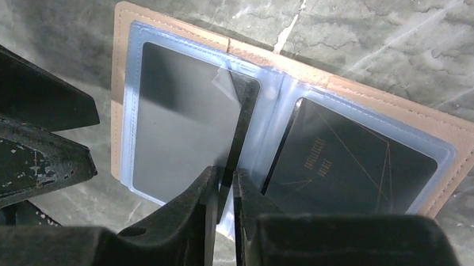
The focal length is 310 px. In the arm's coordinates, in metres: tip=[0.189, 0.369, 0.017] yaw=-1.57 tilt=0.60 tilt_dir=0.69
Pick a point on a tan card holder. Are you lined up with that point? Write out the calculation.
Tan card holder: at (464, 134)
Spot straight below the gripper: (231, 171)
Gap right in the image ~ 0.088 m
Gap up in the image ~ 0.033 m
Image right, in the arm's axes = (cos(yaw), sin(yaw)) = (cos(-1.57), sin(-1.57)) = (0.001, -1.000)
Image up, in the arm's axes = (-sin(yaw), cos(yaw)) = (1.000, 0.001)
Move = gap right * image right + gap up * image up = 0.088 * (0.001, -1.000) + 0.033 * (1.000, 0.001) = (0.033, -0.088) m
New position = tip + move = (0.189, 0.369) + (0.033, -0.088) = (0.222, 0.281) m
Length of the move = sqrt(0.033**2 + (-0.088)**2) = 0.094 m
Lined up (within 0.02 m)? 0.094 >= 0.02, so no
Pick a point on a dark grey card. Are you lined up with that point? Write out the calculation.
Dark grey card: at (335, 166)
Spot straight below the gripper: (231, 171)
Gap right in the image ~ 0.047 m
Gap up in the image ~ 0.016 m
Image right, in the arm's axes = (cos(yaw), sin(yaw)) = (cos(-1.57), sin(-1.57)) = (0.001, -1.000)
Image up, in the arm's axes = (-sin(yaw), cos(yaw)) = (1.000, 0.001)
Move = gap right * image right + gap up * image up = 0.047 * (0.001, -1.000) + 0.016 * (1.000, 0.001) = (0.016, -0.047) m
New position = tip + move = (0.189, 0.369) + (0.016, -0.047) = (0.205, 0.322) m
Length of the move = sqrt(0.016**2 + (-0.047)**2) = 0.050 m
Lined up (within 0.02 m)? 0.050 >= 0.02, so no
